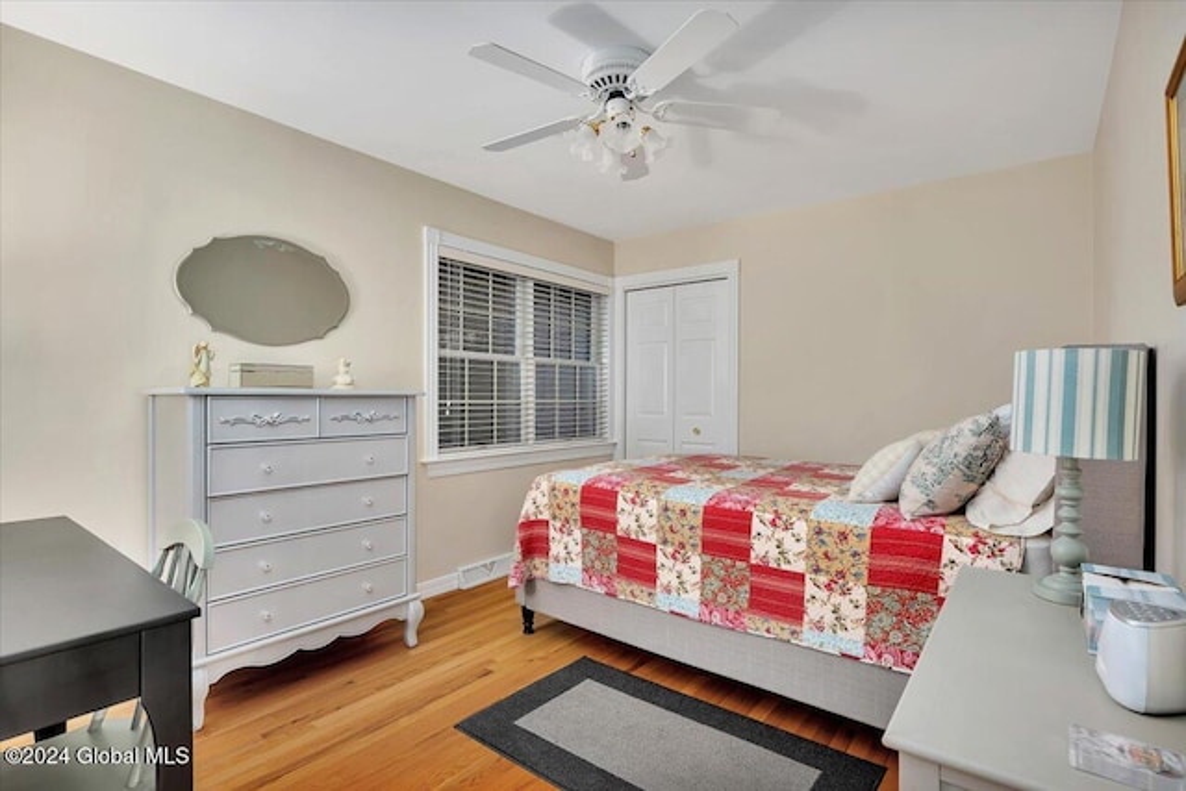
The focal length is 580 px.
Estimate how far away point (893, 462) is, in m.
2.148
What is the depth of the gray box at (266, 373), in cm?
241.6
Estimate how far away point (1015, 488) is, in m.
1.785
